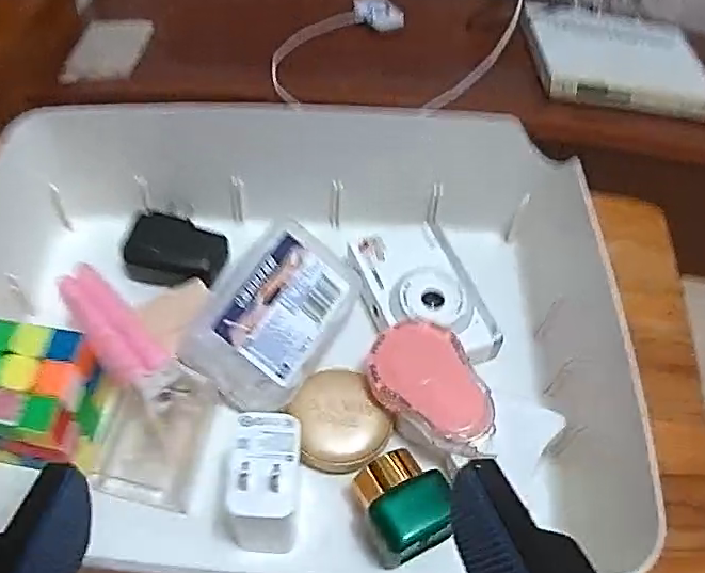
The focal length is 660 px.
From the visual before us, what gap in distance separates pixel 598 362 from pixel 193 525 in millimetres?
199

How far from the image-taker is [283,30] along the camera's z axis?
1.048m

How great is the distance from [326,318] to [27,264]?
0.578ft

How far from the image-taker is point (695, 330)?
1.163 m

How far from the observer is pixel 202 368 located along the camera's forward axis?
0.296 m

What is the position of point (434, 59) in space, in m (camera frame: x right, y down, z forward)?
(0.138, -0.363, 1.011)

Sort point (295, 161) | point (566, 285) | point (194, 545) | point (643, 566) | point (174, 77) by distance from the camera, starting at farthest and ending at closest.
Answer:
point (174, 77)
point (295, 161)
point (566, 285)
point (194, 545)
point (643, 566)

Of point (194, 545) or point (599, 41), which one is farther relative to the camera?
point (599, 41)

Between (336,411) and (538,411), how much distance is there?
98 mm

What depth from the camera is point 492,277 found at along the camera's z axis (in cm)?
38.4

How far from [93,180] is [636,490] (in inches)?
12.99

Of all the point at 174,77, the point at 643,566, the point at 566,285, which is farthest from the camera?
the point at 174,77

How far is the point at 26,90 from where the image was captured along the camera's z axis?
0.922m

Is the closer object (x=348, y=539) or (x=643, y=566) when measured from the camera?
(x=643, y=566)

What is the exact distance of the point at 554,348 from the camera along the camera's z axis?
13.12 inches

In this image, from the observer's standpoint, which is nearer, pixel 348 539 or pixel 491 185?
pixel 348 539

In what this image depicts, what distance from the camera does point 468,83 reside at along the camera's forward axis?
0.967 meters

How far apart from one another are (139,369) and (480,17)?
3.390 feet

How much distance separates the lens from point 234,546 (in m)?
0.279

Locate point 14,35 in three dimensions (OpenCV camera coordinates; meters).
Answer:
(-0.505, -0.389, 0.858)

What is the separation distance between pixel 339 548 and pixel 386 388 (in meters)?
0.077

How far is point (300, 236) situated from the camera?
1.090ft

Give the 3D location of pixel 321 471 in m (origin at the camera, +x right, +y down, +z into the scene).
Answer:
(-0.014, 0.088, 0.306)
